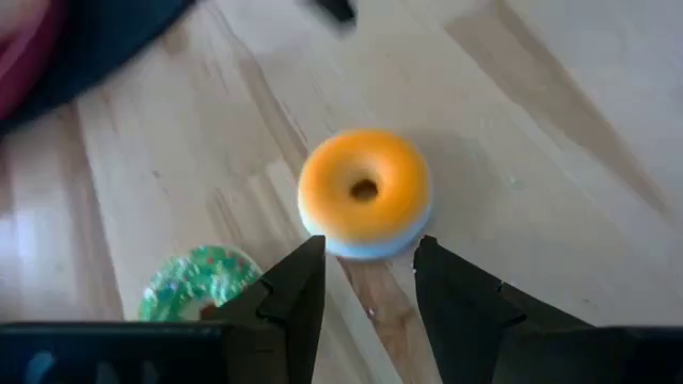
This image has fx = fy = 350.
### How far does the camera sit from the small green donut at pixel (200, 281)? Round it.
Approx. 12 centimeters

### Quick sanity check: is the tiny yellow donut at pixel (364, 181) closer than 2 centimeters to the end effector tips? (yes/no)
No

### Which way and how far, horizontally and vertically, to line the fingers up with the small green donut at pixel (200, 281)? Round it.
Left by 6 centimeters and down by 1 centimeter

